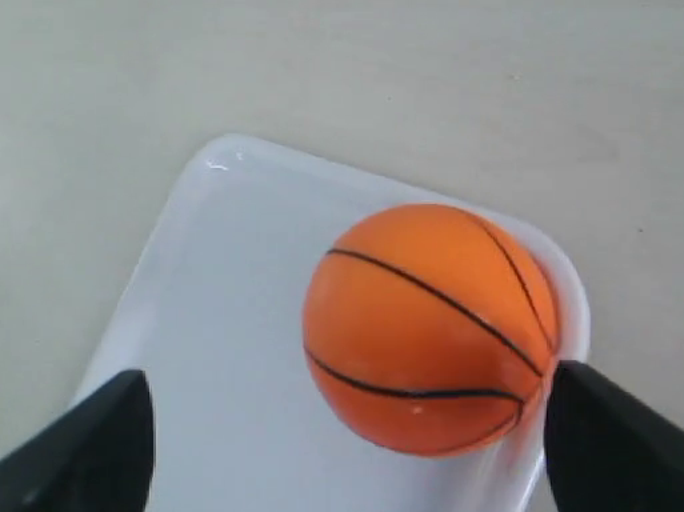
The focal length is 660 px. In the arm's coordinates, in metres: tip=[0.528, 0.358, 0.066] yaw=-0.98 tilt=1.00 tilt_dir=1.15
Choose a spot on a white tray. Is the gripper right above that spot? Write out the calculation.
White tray: pixel (234, 386)
Spot straight below the gripper: (404, 425)
Offset right in the image ≈ -0.104 m
Offset up in the image ≈ 0.029 m
Image right, in the arm's axes = (cos(yaw), sin(yaw)) = (cos(-0.98), sin(-0.98)) = (0.557, -0.830)
Image up, in the arm's axes = (-sin(yaw), cos(yaw)) = (0.830, 0.557)
Move = offset right × image right + offset up × image up = -0.104 × (0.557, -0.830) + 0.029 × (0.830, 0.557) = (-0.034, 0.102) m
Goal = tip + move = (0.528, 0.358) + (-0.034, 0.102) = (0.494, 0.460) m
Length of the move = √((-0.034)² + 0.102²) = 0.108 m
Lined up (within 0.02 m)? 0.108 ≥ 0.02, so no
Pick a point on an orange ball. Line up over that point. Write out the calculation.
Orange ball: pixel (431, 328)
Spot straight below the gripper: (404, 425)
Offset right in the image ≈ 0.010 m
Offset up in the image ≈ 0.017 m
Image right, in the arm's axes = (cos(yaw), sin(yaw)) = (cos(-0.98), sin(-0.98)) = (0.557, -0.830)
Image up, in the arm's axes = (-sin(yaw), cos(yaw)) = (0.830, 0.557)
Move = offset right × image right + offset up × image up = 0.010 × (0.557, -0.830) + 0.017 × (0.830, 0.557) = (0.020, 0.001) m
Goal = tip + move = (0.528, 0.358) + (0.020, 0.001) = (0.548, 0.359) m
Length of the move = √(0.020² + 0.001²) = 0.02002 m
Lined up before the move (within 0.02 m)? 0.02002 ≥ 0.02, so no
